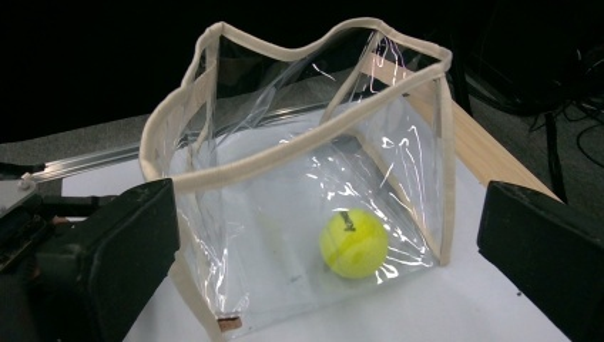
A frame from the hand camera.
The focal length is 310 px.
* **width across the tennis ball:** 64 millimeters.
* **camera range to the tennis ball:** 287 millimeters.
